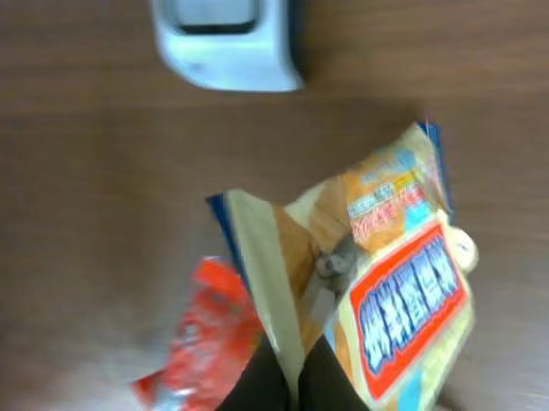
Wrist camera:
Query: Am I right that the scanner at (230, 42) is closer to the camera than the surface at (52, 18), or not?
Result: yes
